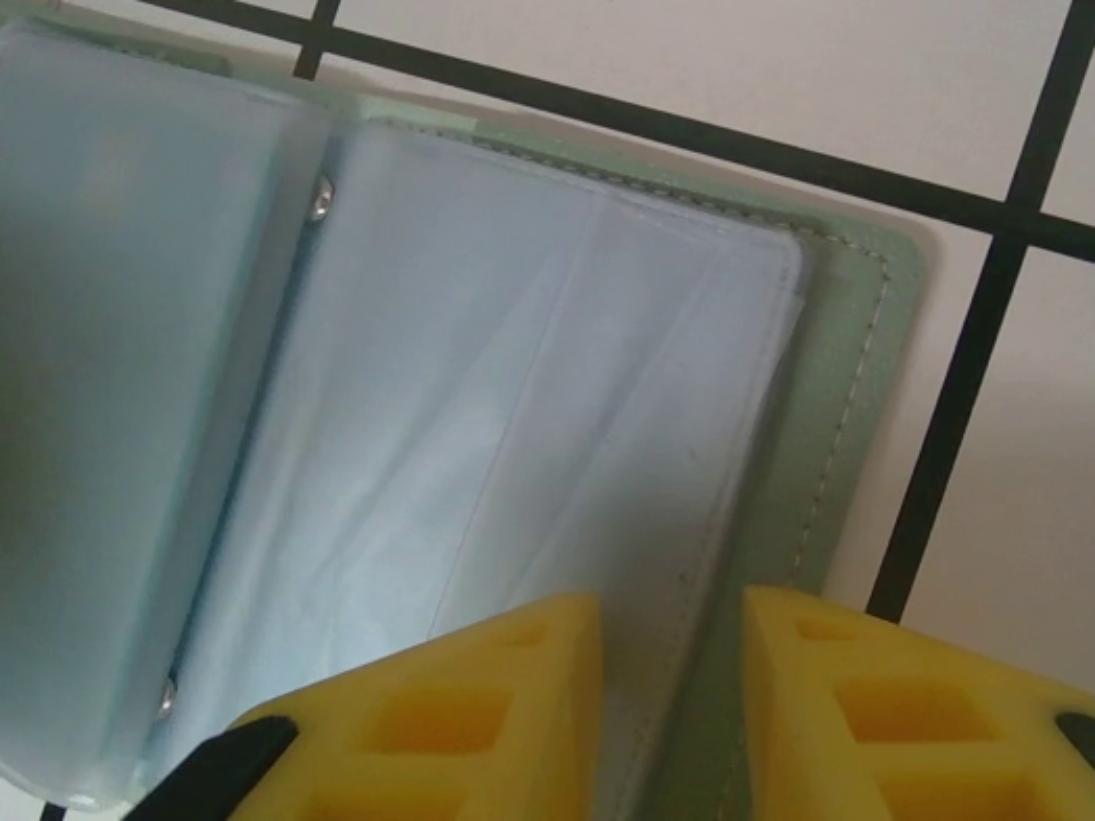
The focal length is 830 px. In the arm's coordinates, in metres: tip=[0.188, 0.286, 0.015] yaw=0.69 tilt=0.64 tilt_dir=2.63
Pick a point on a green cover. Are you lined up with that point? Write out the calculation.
Green cover: at (866, 272)
Spot straight below the gripper: (677, 628)
Error right in the image: about 0.023 m
Error up in the image: about 0.041 m
Image right, in the arm's axes = (cos(yaw), sin(yaw)) = (cos(0.69), sin(0.69)) = (0.771, 0.637)
Image up, in the arm's axes = (-sin(yaw), cos(yaw)) = (-0.637, 0.771)
Move = error right * image right + error up * image up = 0.023 * (0.771, 0.637) + 0.041 * (-0.637, 0.771) = (-0.008, 0.046) m
Target = tip + move = (0.188, 0.286) + (-0.008, 0.046) = (0.180, 0.332) m
Distance to move = sqrt((-0.008)^2 + 0.046^2) = 0.047 m
Lined up (within 0.02 m)? 0.047 >= 0.02, so no
